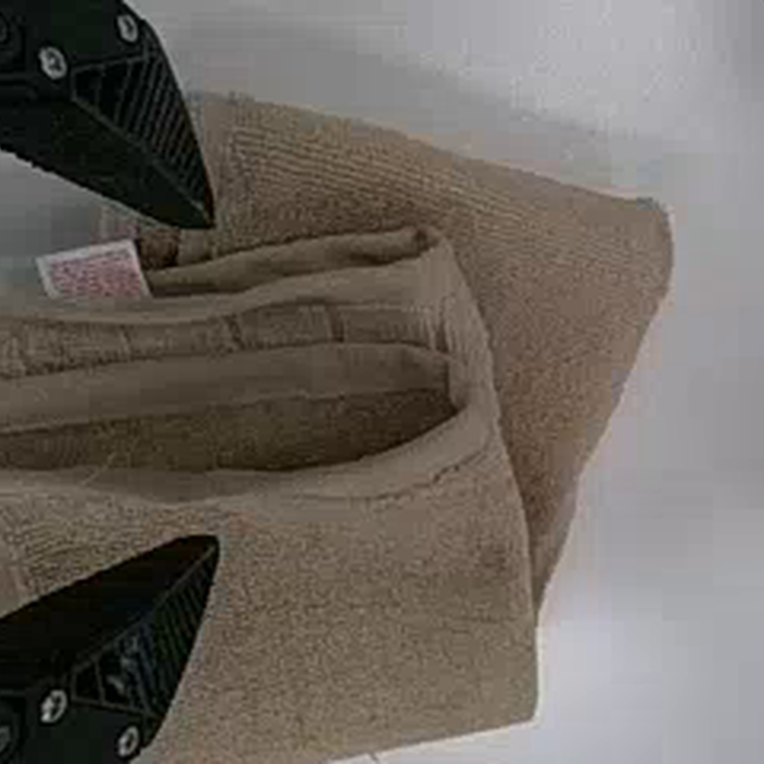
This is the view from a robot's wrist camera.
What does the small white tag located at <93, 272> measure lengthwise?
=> 1.1 in.
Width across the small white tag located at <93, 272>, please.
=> 0.6 in.
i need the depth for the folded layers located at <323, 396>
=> 8.7 in.
